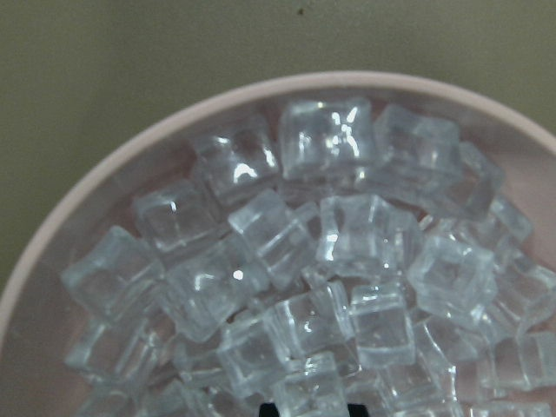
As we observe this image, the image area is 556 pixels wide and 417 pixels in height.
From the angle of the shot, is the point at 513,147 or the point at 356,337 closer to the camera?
the point at 513,147

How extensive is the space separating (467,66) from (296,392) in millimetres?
169

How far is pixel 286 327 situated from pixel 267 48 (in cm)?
12.5

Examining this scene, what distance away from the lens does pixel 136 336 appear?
0.141 metres

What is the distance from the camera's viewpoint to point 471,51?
0.195 metres

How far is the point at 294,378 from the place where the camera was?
15.0 cm

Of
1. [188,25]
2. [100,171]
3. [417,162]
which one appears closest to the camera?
[100,171]

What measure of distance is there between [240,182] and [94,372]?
8.3 centimetres

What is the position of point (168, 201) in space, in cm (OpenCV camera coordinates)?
(-3.5, -0.2, 12.8)

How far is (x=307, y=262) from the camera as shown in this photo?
143 mm

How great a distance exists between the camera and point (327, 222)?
13.8cm

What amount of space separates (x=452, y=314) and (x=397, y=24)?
0.438 ft

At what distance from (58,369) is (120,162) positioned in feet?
0.255

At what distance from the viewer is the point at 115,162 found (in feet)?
0.321

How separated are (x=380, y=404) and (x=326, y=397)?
2.9 centimetres

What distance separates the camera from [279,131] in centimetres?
11.5

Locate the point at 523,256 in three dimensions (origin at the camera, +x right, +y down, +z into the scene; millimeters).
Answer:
(91, 18, 149)

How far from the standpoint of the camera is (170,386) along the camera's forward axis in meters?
0.148

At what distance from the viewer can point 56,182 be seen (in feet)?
0.629

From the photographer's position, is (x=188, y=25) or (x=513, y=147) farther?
(x=188, y=25)

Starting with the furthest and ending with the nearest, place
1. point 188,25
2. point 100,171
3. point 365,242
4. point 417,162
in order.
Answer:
point 188,25
point 365,242
point 417,162
point 100,171

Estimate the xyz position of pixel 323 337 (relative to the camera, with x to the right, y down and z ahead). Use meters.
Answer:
(0.017, 0.048, 0.149)

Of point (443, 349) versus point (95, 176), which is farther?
point (443, 349)
